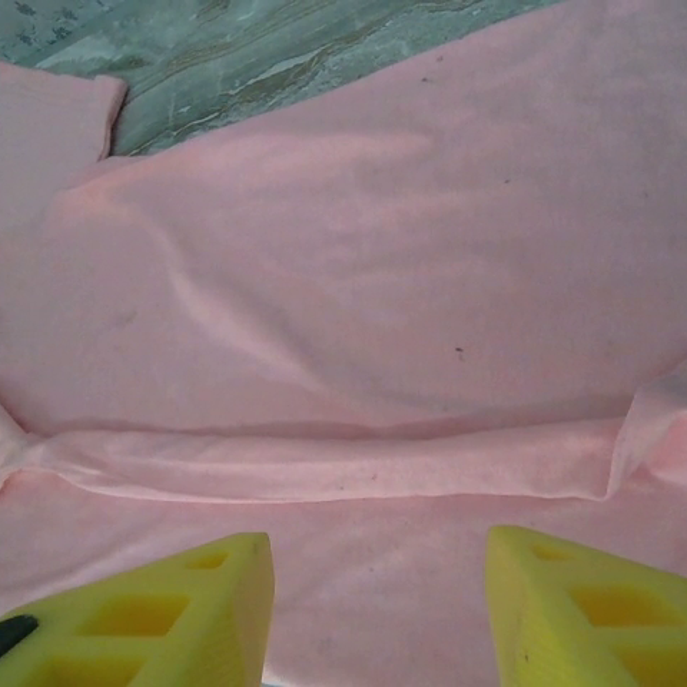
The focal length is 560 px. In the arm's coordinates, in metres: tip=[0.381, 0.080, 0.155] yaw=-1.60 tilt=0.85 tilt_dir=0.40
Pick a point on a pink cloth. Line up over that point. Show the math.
Pink cloth: pixel (410, 285)
Going straight down, the gripper lands at: (532, 535)
Offset right in the image ≈ -0.043 m
Offset up in the image ≈ 0.110 m
Image right, in the arm's axes = (cos(yaw), sin(yaw)) = (cos(-1.60), sin(-1.60)) = (-0.029, -1.000)
Image up, in the arm's axes = (-sin(yaw), cos(yaw)) = (1.000, -0.029)
Move = offset right × image right + offset up × image up = -0.043 × (-0.029, -1.000) + 0.110 × (1.000, -0.029) = (0.111, 0.040) m
New position = tip + move = (0.381, 0.080) + (0.111, 0.040) = (0.492, 0.120) m
Distance to move = √(0.111² + 0.040²) = 0.118 m
Lined up already (within 0.02 m)? 0.118 ≥ 0.02, so no
